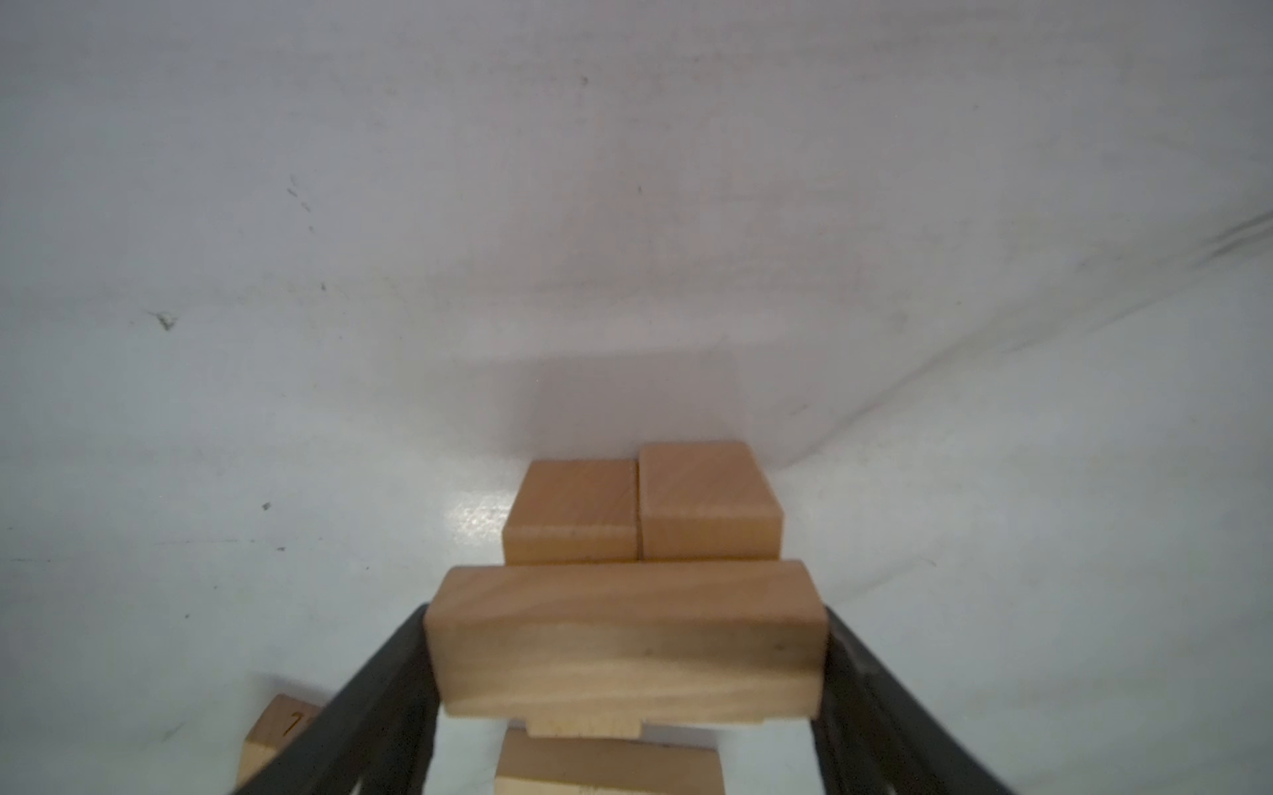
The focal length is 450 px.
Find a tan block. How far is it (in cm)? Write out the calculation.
Position in the image: (541, 766)
Edges: (498, 761), (719, 761)
Apparent size = 719 - 498 = 221 px
Actual size ≈ 7.4 cm
Distance from the camera = focal length * actual size / apparent size = 450 * 7.4 / 221 = 15.1 cm
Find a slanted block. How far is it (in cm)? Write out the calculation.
Position in the image: (709, 503)
Edges: (640, 501), (777, 500)
Apparent size = sqrt((777 - 640)^2 + (501 - 500)^2) = 137 px
Actual size ≈ 2.9 cm
Distance from the camera = focal length * actual size / apparent size = 450 * 2.9 / 137 = 9.5 cm
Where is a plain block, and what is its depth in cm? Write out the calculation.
Position in the image: (620, 641)
Edges: (429, 647), (826, 640)
Apparent size = sqrt((826 - 429)^2 + (647 - 640)^2) = 397 px
Actual size ≈ 7.3 cm
Distance from the camera = focal length * actual size / apparent size = 450 * 7.3 / 397 = 8.3 cm
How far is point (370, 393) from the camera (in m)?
0.117
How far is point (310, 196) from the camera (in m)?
0.102
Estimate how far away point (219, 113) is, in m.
0.097
